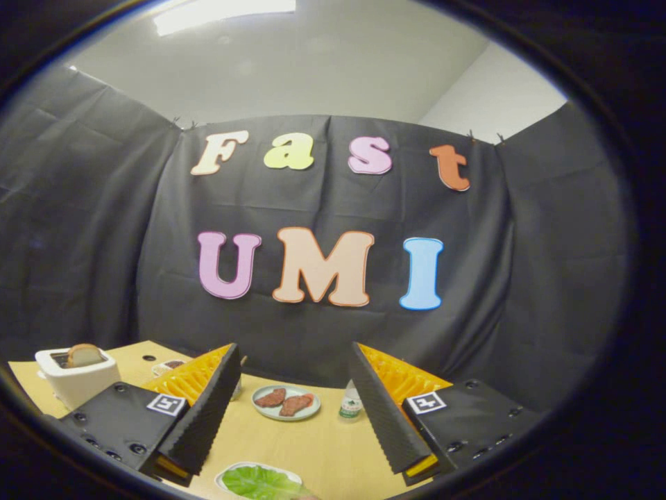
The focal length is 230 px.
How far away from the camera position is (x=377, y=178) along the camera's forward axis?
2.790ft

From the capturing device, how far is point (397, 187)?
0.843m

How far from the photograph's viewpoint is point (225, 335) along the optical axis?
0.773 m

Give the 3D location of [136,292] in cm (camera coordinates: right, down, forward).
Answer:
(-92.7, 22.4, 76.7)

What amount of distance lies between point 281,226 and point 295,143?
444mm

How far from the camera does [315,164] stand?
0.861m

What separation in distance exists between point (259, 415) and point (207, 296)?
0.571 m

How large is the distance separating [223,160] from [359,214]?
2.259ft

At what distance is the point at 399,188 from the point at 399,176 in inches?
2.70

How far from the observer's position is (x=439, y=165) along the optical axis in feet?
2.889

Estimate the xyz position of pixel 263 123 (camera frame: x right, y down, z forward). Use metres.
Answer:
(-0.324, -0.744, 0.947)

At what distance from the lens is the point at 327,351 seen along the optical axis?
75.7 cm

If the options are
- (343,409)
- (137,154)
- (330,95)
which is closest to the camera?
(343,409)

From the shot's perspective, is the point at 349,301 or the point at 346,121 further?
the point at 346,121

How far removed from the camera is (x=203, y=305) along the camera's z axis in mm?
791

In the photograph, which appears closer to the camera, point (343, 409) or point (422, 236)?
point (343, 409)

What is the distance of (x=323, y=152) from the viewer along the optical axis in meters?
0.872

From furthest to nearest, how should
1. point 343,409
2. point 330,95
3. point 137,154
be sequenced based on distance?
point 330,95
point 137,154
point 343,409

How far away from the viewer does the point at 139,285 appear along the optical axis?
0.778 meters

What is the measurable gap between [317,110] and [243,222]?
5.819ft

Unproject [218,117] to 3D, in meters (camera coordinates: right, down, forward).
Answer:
(-1.070, -1.553, 1.683)

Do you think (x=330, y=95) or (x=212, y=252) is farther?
(x=330, y=95)

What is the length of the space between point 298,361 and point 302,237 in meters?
0.537
